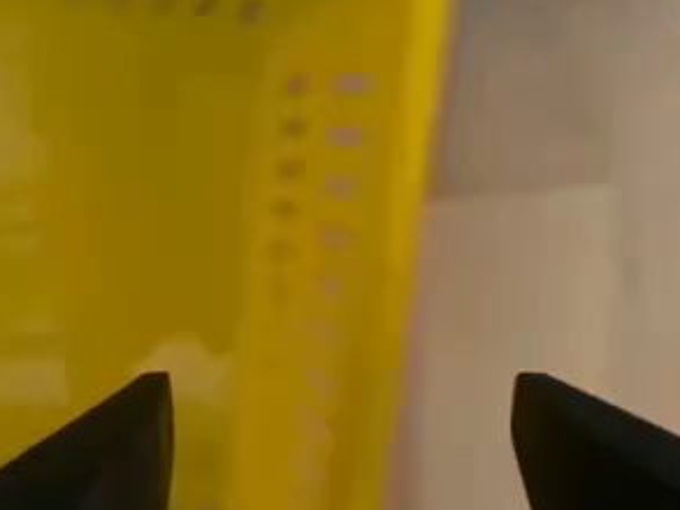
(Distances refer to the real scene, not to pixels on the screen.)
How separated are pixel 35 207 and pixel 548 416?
9.7 centimetres

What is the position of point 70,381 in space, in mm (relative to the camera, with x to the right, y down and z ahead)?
(-53, 25, 144)

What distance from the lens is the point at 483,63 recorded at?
0.148 metres

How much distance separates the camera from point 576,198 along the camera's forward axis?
15.7 centimetres

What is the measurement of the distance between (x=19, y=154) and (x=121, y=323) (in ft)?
0.122

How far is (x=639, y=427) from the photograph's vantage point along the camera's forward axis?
8.8cm

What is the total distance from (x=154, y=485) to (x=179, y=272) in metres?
0.060

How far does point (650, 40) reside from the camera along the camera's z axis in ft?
0.503

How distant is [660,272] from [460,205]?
4.7cm

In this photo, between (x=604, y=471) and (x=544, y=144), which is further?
(x=544, y=144)

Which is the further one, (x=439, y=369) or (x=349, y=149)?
(x=439, y=369)

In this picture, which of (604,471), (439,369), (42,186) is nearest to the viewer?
(604,471)

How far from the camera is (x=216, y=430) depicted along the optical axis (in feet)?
0.493

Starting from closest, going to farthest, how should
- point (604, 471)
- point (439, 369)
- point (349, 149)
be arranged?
point (604, 471) → point (349, 149) → point (439, 369)

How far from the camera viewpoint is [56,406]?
0.474 ft

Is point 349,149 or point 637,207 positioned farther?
point 637,207

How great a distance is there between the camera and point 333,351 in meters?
0.111

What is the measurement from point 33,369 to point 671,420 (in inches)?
5.38

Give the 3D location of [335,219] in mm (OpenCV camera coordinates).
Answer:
(-1, -5, 111)

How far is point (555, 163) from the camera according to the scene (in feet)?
0.508

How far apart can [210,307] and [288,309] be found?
0.087 feet

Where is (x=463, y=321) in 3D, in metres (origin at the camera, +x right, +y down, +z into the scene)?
(0.025, 0.014, 0.157)

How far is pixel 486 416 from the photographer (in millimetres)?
162
